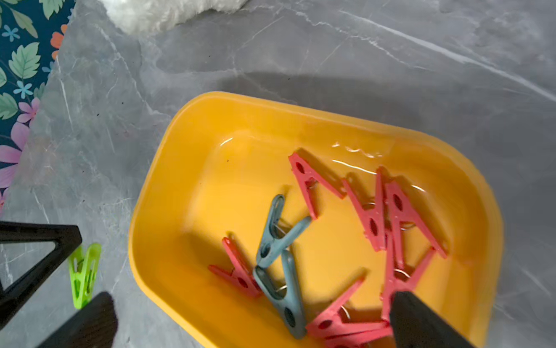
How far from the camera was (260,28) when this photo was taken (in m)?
0.313

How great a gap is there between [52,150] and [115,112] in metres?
0.153

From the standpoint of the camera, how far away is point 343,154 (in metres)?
0.242

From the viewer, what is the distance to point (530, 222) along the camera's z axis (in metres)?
0.203

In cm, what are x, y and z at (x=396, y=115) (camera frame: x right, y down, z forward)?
(9.6, -4.7, 24.3)

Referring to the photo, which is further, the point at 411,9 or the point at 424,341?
the point at 411,9

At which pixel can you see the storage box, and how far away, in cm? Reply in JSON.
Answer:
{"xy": [179, 171], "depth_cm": 26.6}

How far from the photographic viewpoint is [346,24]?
10.84 inches

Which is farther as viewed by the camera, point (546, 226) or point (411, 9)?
point (411, 9)

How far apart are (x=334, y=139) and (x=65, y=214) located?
391 millimetres

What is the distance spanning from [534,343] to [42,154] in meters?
0.617

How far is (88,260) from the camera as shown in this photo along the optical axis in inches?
7.58

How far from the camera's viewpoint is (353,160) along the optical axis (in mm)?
241

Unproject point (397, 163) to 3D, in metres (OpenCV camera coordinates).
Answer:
(0.085, -0.009, 0.216)

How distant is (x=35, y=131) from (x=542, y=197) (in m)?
0.674

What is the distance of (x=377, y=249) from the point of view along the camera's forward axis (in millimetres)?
218

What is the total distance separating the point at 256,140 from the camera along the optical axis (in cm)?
28.2

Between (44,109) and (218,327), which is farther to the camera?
(44,109)
